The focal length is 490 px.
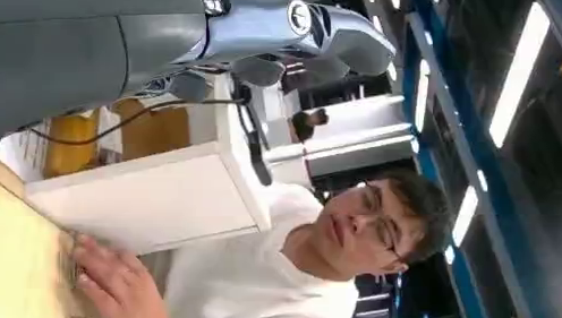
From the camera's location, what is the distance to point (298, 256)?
83.7 centimetres

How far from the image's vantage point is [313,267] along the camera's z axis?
2.716 feet

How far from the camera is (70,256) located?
2.004ft

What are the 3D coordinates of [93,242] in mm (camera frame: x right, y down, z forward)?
(-240, 108, 617)

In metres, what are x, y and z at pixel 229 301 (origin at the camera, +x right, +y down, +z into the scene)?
(-0.087, 0.240, 0.812)

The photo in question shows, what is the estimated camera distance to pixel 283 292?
814 mm

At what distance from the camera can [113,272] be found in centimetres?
58.8

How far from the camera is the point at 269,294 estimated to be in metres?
0.813

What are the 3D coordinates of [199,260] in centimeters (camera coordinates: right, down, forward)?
(-14.4, 18.2, 86.2)

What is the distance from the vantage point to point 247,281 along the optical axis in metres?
0.829

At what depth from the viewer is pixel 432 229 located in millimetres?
773

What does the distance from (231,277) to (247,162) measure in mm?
303

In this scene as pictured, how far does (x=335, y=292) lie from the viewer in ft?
2.734
